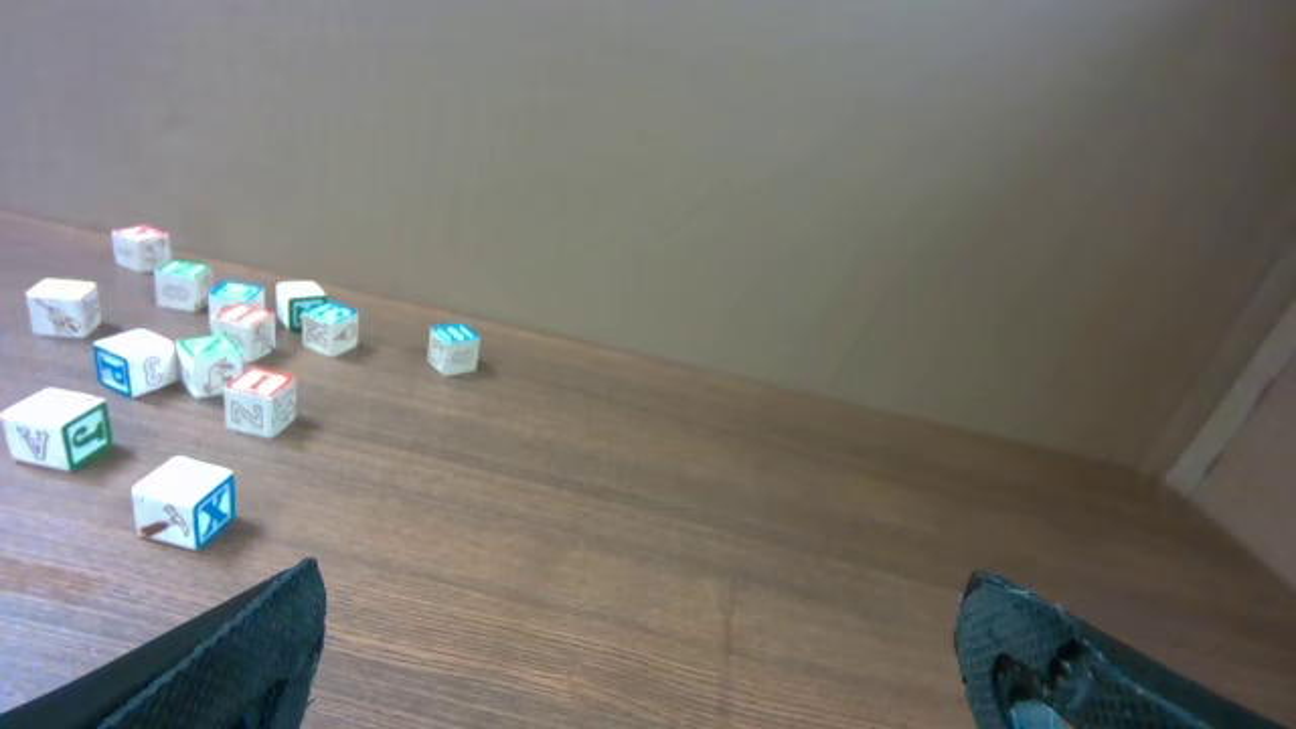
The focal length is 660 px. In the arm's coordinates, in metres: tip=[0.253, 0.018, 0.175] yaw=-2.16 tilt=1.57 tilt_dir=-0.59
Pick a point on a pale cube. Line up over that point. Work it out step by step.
Pale cube: pixel (55, 424)
Spot straight below the gripper: below the image
Offset right in the image ≈ -0.271 m
Offset up in the image ≈ 0.216 m
Image right, in the arm's axes = (cos(yaw), sin(yaw)) = (cos(-2.16), sin(-2.16)) = (-0.556, -0.831)
Image up, in the arm's axes = (-sin(yaw), cos(yaw)) = (0.831, -0.556)
Move = offset right × image right + offset up × image up = -0.271 × (-0.556, -0.831) + 0.216 × (0.831, -0.556) = (0.330, 0.105) m
Goal = tip + move = (0.253, 0.018) + (0.330, 0.105) = (0.583, 0.123) m
Distance to move = √(0.330² + 0.105²) = 0.346 m
Lined up already (within 0.02 m)? 0.346 ≥ 0.02, so no
